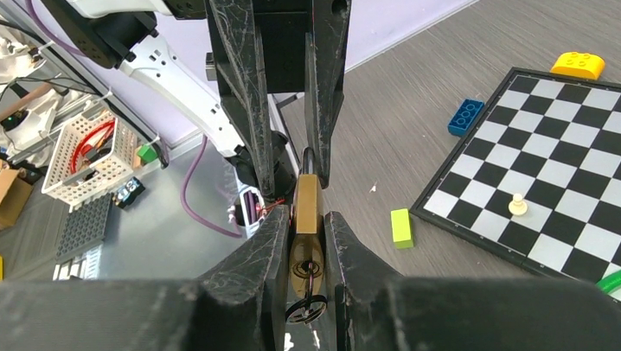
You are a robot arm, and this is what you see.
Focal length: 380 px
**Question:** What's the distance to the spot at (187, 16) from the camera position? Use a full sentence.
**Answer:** Relative to the camera, the spot at (187, 16) sits at a depth of 31.5 cm.

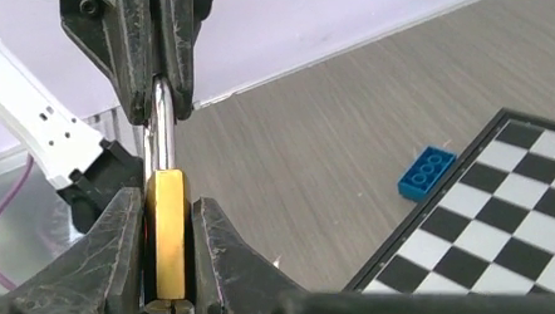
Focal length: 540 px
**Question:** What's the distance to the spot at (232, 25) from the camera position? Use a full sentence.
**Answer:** Relative to the camera, the spot at (232, 25) sits at a depth of 84.4 cm.

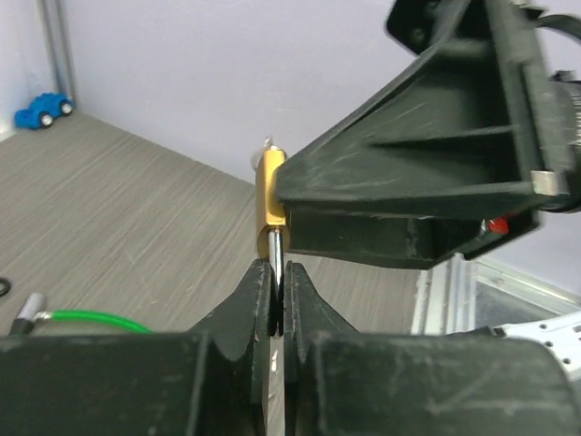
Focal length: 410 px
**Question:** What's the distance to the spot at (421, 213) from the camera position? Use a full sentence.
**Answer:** Relative to the camera, the spot at (421, 213) sits at a depth of 13.5 cm.

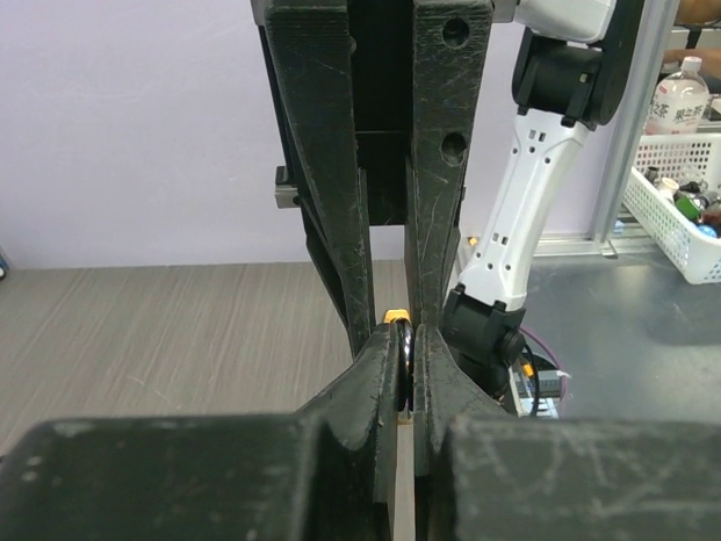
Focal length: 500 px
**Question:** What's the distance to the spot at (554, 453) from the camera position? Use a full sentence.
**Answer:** Relative to the camera, the spot at (554, 453) sits at a depth of 3.2 cm.

